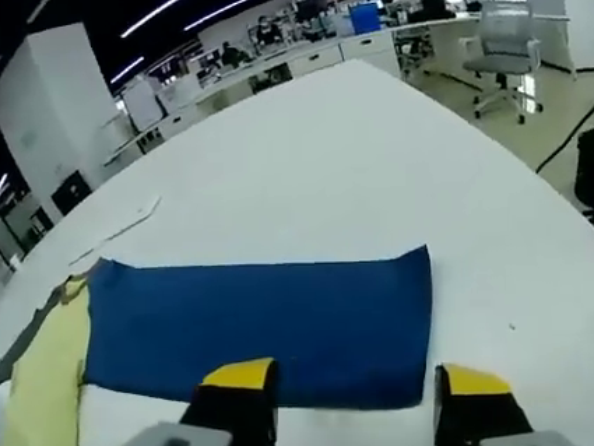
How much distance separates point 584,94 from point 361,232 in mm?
3182

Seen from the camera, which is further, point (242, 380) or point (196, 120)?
point (196, 120)

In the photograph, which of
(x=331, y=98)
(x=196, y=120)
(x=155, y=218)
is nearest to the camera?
(x=155, y=218)

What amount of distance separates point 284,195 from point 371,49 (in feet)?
6.584

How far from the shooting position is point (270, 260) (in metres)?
0.242

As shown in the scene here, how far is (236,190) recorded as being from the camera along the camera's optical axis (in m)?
0.380

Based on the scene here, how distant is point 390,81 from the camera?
521mm

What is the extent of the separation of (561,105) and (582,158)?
1360 millimetres

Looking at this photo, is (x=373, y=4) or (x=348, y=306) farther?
(x=373, y=4)

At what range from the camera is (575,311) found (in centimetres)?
10.0

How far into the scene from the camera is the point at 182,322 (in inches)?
8.93

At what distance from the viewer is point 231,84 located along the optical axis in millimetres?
2150

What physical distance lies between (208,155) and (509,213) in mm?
541

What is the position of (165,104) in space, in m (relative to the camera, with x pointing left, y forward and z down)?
(1.086, 2.063, -0.929)

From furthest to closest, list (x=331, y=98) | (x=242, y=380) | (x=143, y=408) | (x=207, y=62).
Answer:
(x=207, y=62) > (x=331, y=98) > (x=143, y=408) > (x=242, y=380)

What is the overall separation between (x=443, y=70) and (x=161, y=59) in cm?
513.6

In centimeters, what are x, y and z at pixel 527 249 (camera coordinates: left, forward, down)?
(-14.4, 14.4, 1.7)

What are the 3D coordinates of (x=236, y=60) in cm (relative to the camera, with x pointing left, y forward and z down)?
(116.7, 456.7, -281.4)

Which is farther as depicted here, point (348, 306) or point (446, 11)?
point (446, 11)

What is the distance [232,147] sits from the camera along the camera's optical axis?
54.9 cm

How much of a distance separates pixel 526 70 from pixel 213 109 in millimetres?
2439

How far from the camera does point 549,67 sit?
2.267 metres

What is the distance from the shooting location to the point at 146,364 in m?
0.205
